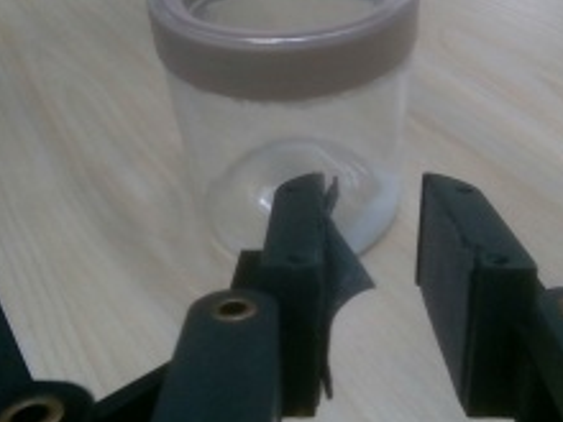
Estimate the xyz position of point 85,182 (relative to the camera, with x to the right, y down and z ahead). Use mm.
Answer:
(-85, -13, 248)

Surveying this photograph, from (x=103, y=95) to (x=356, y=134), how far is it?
6.79 inches

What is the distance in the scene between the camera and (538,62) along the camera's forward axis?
28.6 centimetres

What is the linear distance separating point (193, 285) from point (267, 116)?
8.0 centimetres

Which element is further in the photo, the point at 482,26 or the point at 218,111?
the point at 482,26

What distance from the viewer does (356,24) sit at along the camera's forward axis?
0.440 feet

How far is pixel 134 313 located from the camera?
19.9 cm

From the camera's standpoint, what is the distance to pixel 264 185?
0.18 meters

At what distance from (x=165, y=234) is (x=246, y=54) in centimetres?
10.9

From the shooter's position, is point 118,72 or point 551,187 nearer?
point 551,187

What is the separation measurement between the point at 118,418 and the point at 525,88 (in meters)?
0.27

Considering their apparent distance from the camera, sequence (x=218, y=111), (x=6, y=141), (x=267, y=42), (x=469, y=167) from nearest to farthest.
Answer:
(x=267, y=42), (x=218, y=111), (x=469, y=167), (x=6, y=141)

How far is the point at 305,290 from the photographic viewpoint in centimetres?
7.4

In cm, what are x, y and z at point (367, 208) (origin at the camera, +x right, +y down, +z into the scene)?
(3.0, -0.1, 19.3)

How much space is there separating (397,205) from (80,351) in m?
0.12

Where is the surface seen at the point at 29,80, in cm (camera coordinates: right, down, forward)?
(-13.4, -7.0, 30.2)

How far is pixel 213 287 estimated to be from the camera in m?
0.20

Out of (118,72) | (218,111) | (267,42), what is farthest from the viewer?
(118,72)

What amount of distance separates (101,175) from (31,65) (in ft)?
0.35

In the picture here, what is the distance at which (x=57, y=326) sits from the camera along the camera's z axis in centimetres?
19.7

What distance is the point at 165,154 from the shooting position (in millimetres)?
258

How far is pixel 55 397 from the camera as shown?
62 millimetres

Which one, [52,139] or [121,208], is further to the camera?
[52,139]
